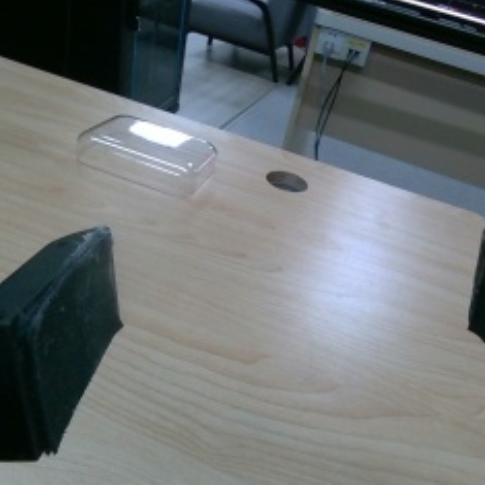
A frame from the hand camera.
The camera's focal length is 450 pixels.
what is distance of the lid at (147, 149) to the camera
(in centimeters) No need to be exact. Answer: 46 cm
Quick question, how long is the lid at (147, 149) (centimeters)? No need to be exact. Answer: 14 cm
